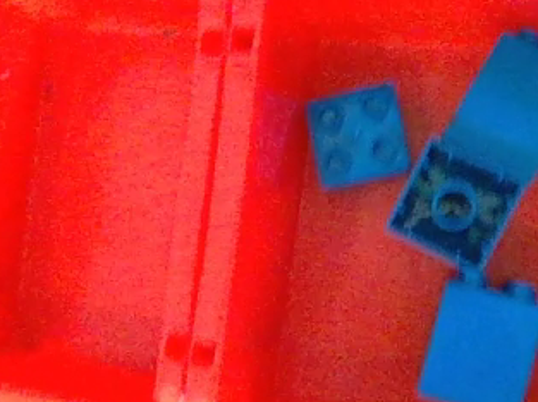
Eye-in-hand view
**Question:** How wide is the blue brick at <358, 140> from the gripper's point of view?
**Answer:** 3.1cm

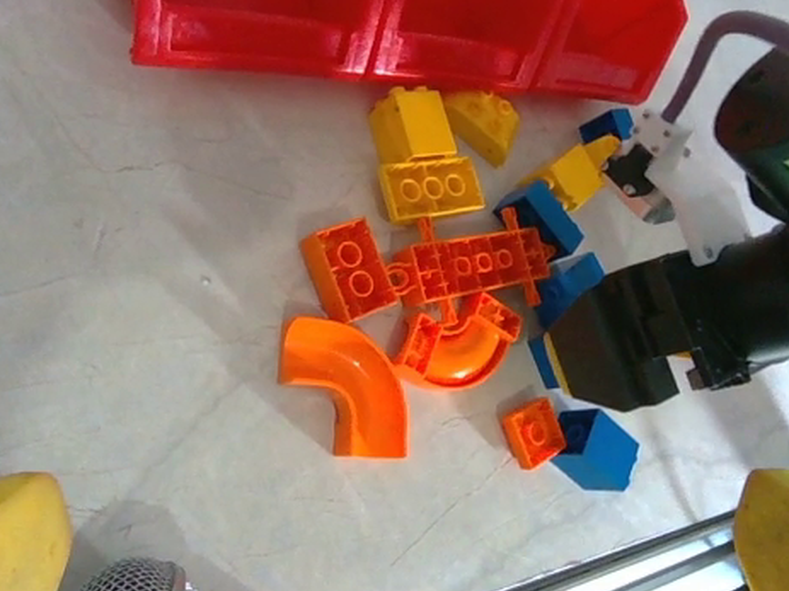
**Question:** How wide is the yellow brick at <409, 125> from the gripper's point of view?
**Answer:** 4.4cm

